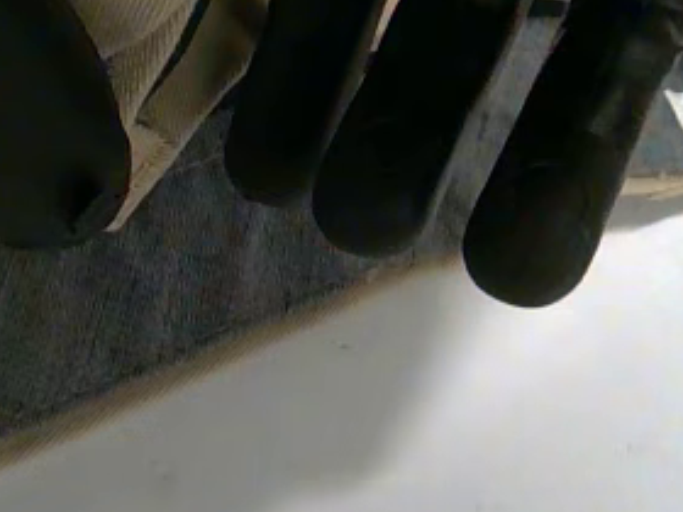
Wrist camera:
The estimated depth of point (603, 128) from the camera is 11.8 centimetres.
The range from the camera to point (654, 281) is 20.8 centimetres.
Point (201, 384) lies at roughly 14.8 centimetres from the camera.
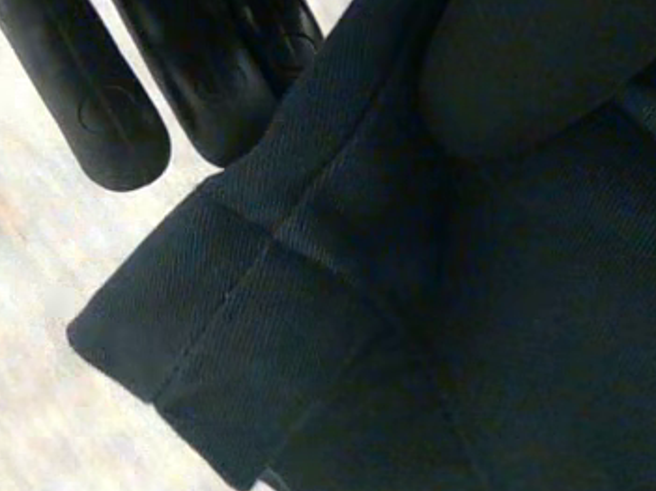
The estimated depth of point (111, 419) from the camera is 68.5 centimetres.
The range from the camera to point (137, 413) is 69.2 centimetres.
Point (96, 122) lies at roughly 12.7 centimetres from the camera.
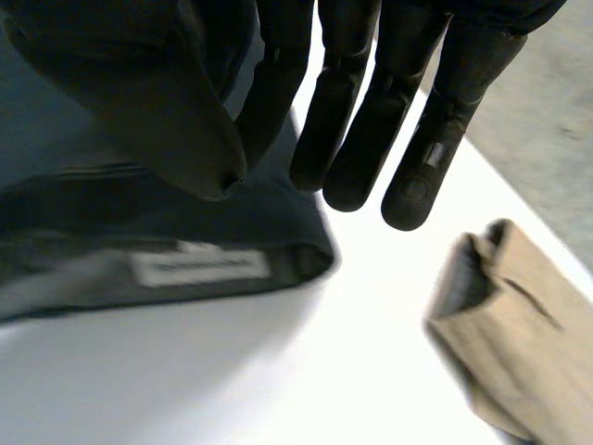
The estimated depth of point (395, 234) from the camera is 32.2 centimetres.
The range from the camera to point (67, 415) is 13.4 centimetres.
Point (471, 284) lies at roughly 31.7 centimetres from the camera.
